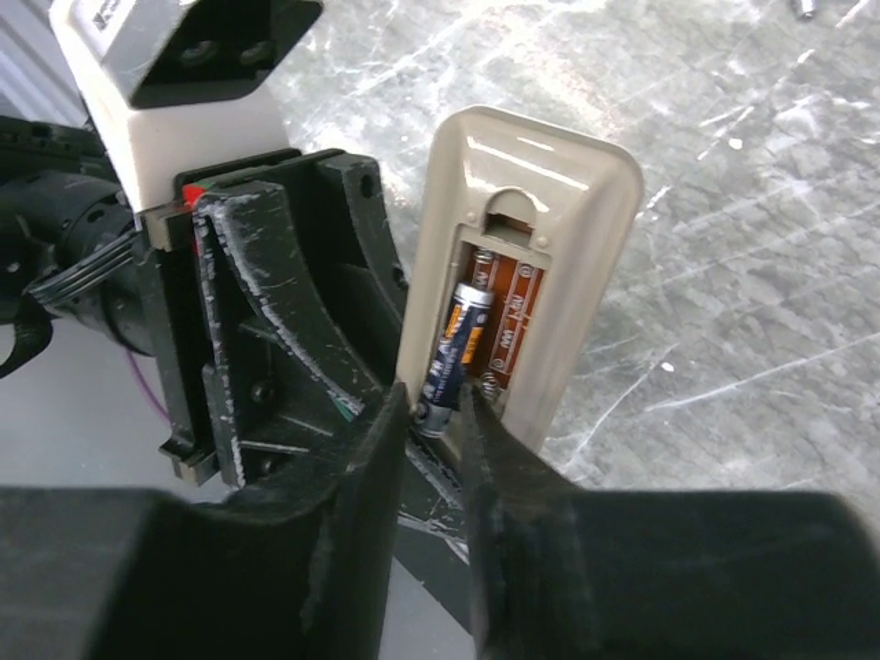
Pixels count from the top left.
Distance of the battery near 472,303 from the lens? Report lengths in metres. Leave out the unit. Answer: 0.127
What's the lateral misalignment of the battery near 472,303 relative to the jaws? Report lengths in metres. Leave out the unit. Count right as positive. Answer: 0.010
